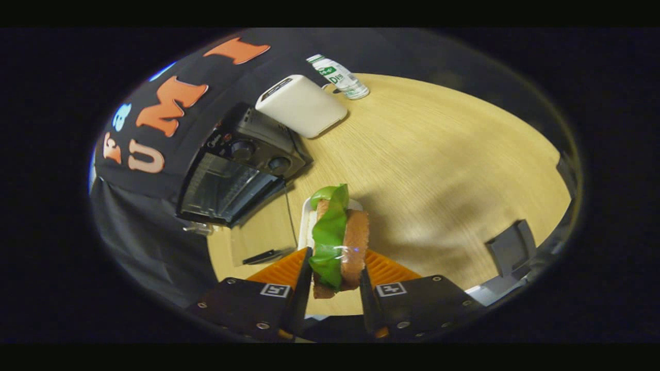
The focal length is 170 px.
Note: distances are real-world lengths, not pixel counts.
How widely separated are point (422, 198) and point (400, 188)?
0.111 feet

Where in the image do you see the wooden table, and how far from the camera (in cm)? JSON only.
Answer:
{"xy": [443, 170], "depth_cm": 18.7}

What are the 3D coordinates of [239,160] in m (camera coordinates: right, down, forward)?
(-0.152, -0.058, 0.237)

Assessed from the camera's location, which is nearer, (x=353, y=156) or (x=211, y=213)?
(x=353, y=156)

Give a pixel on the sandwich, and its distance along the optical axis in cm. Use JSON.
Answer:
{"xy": [340, 242], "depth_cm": 10.8}

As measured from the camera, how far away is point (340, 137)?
1.036ft

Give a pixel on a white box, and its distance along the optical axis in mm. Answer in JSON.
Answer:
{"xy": [301, 105], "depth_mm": 259}

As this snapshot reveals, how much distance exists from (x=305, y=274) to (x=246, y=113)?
0.284 meters

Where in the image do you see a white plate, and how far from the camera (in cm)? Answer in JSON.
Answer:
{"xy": [305, 227], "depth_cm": 21.2}

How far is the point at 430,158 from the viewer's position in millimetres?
202

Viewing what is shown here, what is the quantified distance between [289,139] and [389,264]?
0.951 feet

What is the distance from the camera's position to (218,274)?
467 mm

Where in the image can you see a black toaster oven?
(237, 170)

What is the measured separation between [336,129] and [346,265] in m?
0.306

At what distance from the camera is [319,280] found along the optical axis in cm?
10.7

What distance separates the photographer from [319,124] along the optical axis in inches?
12.25

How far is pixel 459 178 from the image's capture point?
0.171m

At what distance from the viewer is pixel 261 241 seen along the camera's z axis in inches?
13.36

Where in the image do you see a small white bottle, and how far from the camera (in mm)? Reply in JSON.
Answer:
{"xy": [339, 76], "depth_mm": 270}

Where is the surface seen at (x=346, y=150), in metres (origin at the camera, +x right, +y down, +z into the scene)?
(0.022, -0.086, 0.294)

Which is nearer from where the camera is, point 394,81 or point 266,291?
point 266,291

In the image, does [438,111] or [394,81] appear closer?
[438,111]

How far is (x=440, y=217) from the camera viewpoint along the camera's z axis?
0.174 meters
